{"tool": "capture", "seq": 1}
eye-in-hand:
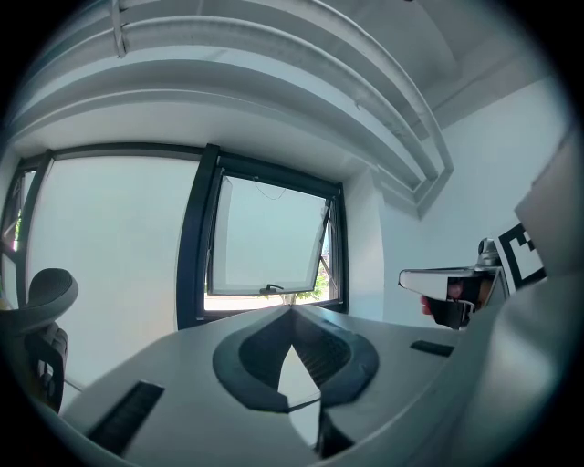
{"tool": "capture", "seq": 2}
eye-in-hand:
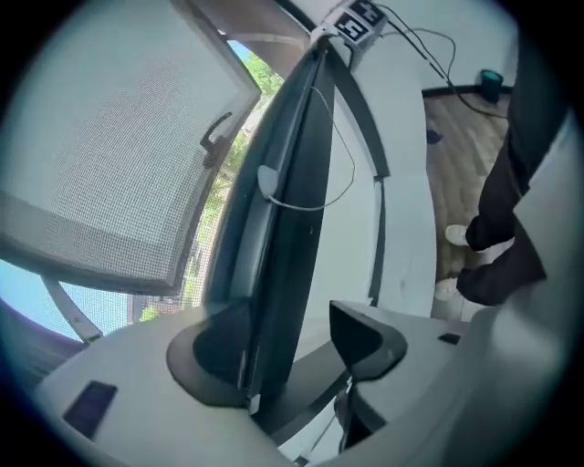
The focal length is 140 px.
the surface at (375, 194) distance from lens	0.835 m
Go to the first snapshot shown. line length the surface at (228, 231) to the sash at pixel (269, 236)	0.274 m
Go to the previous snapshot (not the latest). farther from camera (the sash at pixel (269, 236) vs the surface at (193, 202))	The sash at pixel (269, 236)
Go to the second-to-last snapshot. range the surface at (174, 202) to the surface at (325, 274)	1.175 m
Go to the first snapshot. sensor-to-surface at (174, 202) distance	0.614 m
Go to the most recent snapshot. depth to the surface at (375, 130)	0.564 m
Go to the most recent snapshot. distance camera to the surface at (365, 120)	0.527 m
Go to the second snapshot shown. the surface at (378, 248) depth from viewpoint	0.758 m
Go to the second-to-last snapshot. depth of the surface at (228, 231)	0.822 m
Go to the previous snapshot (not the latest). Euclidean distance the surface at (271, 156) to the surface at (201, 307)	0.888 m
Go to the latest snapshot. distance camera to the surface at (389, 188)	0.810 m
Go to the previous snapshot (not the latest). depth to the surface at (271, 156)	0.765 m
